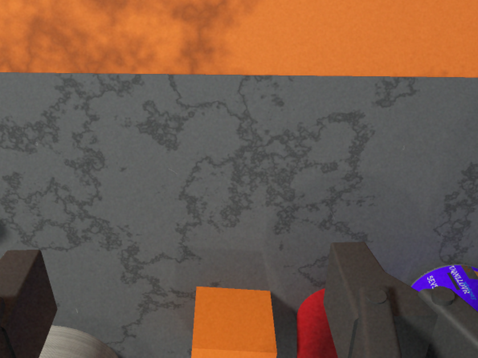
The camera is separated from the cube by 27.1 cm.
Pointing the fingers straight at the cube calls for a shift of 1.7 cm right and 12.3 cm down.
Seen from the wrist camera, the surface at (x=426, y=223) is offset from the fingertips by 12.8 cm right.
In camera coordinates, the surface at (x=426, y=223) has a depth of 26.9 cm.
The distance from the fingertips to the surface at (x=445, y=224) is 19.5 cm.
